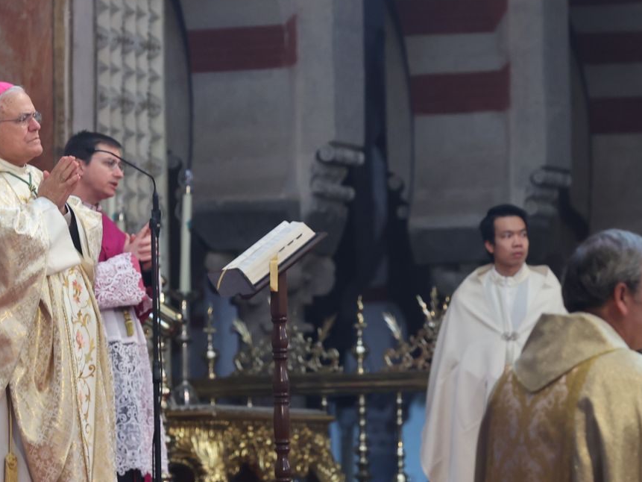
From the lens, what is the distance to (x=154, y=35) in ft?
75.4

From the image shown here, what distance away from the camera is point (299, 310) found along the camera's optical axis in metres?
28.3

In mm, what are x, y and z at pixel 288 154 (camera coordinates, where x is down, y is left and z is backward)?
(-450, 166, -27860)

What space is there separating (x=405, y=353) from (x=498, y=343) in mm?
3099

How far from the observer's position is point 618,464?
33.9ft

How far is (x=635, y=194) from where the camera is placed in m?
35.7

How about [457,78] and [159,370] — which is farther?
[457,78]

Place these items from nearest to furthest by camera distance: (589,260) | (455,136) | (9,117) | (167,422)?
(589,260)
(9,117)
(167,422)
(455,136)

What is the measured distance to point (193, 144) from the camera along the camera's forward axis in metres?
28.5

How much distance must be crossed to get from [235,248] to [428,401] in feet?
18.8

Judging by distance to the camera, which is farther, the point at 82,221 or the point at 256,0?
the point at 256,0

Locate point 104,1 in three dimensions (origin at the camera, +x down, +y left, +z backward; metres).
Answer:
(-0.98, 0.89, -22.07)

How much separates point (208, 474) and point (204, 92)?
639 cm

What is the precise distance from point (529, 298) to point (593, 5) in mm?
13836

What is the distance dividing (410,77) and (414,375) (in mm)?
7868

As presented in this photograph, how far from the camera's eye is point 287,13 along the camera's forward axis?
92.0ft

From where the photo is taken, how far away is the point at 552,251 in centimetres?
3296

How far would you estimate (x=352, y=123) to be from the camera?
1105 inches

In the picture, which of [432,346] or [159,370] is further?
[432,346]

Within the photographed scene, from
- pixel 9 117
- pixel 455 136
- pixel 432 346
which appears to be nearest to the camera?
pixel 9 117

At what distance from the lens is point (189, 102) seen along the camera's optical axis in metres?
30.4

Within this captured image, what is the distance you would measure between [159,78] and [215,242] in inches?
209

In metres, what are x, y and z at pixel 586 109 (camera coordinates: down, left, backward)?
(-0.89, -1.79, -36.24)
